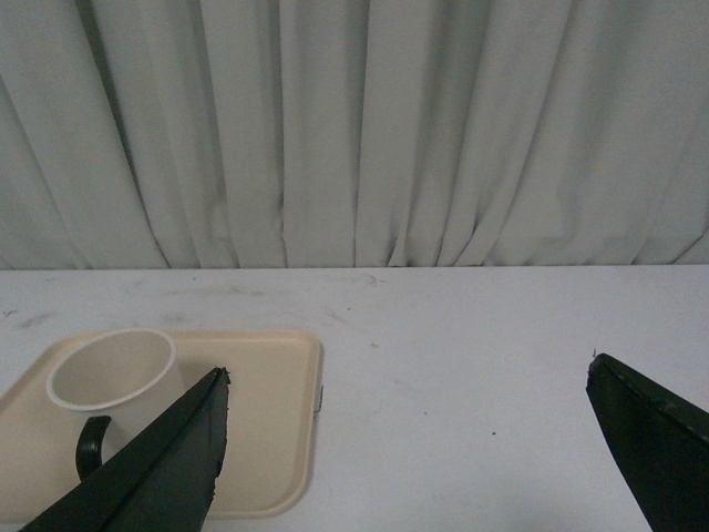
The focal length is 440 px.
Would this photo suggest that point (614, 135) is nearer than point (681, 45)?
No

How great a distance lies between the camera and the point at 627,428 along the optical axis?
86 millimetres

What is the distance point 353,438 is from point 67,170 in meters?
0.475

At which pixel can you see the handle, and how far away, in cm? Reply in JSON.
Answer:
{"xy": [92, 447], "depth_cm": 30.1}

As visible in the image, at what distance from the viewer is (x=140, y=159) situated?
1.803 feet

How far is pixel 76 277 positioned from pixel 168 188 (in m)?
0.213

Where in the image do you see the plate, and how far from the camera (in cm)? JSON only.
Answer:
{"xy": [278, 433], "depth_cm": 39.9}

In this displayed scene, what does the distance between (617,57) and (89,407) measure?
61.0 cm

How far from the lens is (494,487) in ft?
1.168

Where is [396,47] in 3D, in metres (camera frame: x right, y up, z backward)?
(0.043, 0.236, -0.462)

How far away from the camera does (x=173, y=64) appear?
0.466 meters

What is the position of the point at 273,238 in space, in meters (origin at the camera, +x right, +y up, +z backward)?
(-0.114, 0.045, -0.613)

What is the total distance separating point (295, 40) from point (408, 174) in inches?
7.75

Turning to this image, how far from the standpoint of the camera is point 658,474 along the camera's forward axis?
8.0 cm

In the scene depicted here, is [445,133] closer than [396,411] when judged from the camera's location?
No

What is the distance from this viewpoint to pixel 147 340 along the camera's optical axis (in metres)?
0.391

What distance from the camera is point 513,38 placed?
45.4 cm

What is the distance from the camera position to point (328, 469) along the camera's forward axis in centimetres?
37.0

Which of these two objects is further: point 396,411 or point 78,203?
point 78,203
